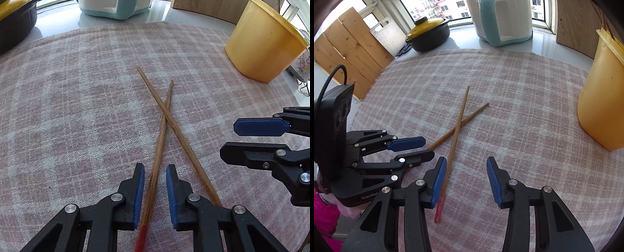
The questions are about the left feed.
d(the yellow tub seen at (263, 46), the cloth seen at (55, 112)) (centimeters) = 30
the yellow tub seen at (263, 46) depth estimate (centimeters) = 17
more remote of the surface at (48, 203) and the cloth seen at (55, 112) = cloth seen at (55, 112)
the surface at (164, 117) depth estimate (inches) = 6
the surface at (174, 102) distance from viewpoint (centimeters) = 17
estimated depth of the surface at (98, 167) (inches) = 5
